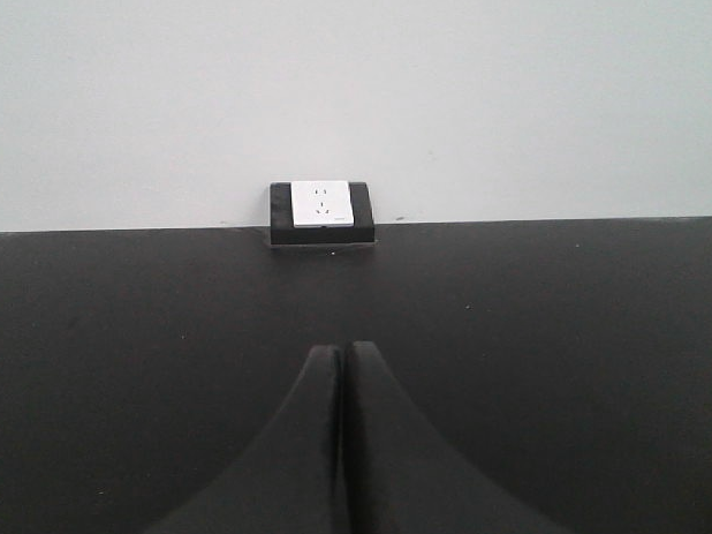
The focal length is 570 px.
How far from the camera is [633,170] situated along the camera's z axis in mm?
920

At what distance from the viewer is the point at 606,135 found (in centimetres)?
89.0

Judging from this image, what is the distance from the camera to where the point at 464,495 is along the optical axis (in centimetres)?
6.8

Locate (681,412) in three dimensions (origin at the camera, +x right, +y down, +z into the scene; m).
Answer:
(0.249, 0.111, 0.451)

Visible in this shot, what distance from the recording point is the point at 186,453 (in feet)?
1.289

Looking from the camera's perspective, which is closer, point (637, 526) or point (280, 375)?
point (637, 526)

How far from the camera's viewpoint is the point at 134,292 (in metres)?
0.631

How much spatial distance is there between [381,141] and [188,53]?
297 millimetres

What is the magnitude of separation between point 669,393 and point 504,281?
0.234 m

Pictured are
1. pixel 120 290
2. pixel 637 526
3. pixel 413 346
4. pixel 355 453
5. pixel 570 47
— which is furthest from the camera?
pixel 570 47

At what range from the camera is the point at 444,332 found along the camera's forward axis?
0.560m

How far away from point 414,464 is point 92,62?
2.674 feet

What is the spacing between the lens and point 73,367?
48.9cm

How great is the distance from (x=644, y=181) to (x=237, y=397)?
0.774 meters

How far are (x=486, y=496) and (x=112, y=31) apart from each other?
2.680 ft

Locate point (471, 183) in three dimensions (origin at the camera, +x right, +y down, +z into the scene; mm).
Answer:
(181, -130, 886)

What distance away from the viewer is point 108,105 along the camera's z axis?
766mm

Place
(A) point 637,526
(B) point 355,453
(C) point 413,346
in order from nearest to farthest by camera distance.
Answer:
(B) point 355,453, (A) point 637,526, (C) point 413,346

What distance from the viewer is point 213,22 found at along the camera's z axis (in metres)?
0.745

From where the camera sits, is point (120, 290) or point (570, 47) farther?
point (570, 47)

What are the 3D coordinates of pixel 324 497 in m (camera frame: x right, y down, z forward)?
(-0.004, 0.027, 0.068)

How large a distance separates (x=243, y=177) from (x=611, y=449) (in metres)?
0.602
